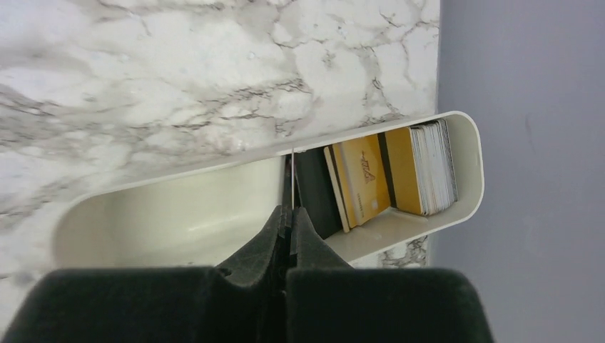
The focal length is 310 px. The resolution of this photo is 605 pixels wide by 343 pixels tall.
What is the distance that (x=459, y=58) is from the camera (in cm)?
36.8

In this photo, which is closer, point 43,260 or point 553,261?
point 43,260

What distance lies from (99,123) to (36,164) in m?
0.052

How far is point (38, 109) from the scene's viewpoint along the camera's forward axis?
223 millimetres

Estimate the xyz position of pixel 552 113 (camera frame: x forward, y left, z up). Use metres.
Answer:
(0.281, -0.228, 0.054)

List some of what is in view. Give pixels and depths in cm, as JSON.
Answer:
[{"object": "thin card", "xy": [292, 179], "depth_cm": 28.9}, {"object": "white tray", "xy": [178, 214], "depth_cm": 26.5}]

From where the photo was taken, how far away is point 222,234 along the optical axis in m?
0.281

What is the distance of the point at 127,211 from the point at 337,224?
0.605 feet

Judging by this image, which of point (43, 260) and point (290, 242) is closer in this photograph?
point (290, 242)

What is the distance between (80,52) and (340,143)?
0.727 ft

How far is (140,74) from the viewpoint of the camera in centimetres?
24.6

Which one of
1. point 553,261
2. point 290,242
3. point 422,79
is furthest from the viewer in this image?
point 422,79

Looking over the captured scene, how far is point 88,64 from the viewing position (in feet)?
0.761

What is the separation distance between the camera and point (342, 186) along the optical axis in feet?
0.978

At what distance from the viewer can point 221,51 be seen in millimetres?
268

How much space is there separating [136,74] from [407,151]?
9.56 inches

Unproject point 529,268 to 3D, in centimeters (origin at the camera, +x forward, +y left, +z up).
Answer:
(30.3, -22.2, -9.4)

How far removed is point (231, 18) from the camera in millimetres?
269
